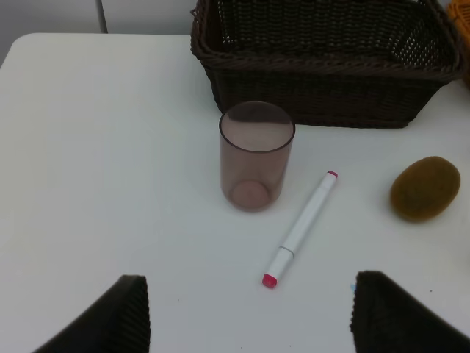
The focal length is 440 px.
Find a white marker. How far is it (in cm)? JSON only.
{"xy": [302, 228], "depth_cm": 45.2}
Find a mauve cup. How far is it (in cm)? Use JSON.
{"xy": [257, 155], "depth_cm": 39.5}
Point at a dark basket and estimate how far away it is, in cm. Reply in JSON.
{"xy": [323, 70], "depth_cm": 47.9}
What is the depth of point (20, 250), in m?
0.436
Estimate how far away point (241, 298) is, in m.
0.415
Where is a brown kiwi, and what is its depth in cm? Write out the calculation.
Position in the image: (424, 188)
Edges: (398, 216), (451, 162)
Span in pixels = √((451 - 398)² + (216 - 162)²) = 76 px
Physical span ≈ 7.6 cm
Distance from the camera = focal length · physical span / span in pixels = 440 · 7.6 / 76 = 44.0 cm
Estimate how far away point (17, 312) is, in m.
0.398
